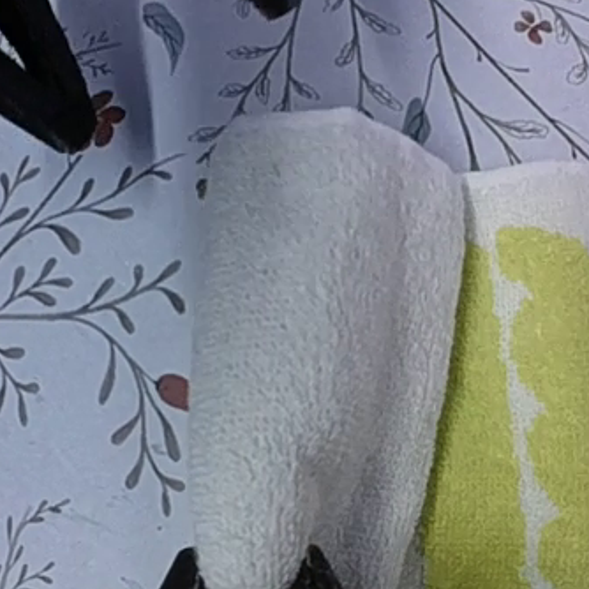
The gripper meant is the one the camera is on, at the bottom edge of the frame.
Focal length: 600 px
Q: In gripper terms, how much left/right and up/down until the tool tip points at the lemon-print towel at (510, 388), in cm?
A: right by 5.2 centimetres and up by 1.9 centimetres
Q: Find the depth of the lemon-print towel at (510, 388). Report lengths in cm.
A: around 10.8 centimetres
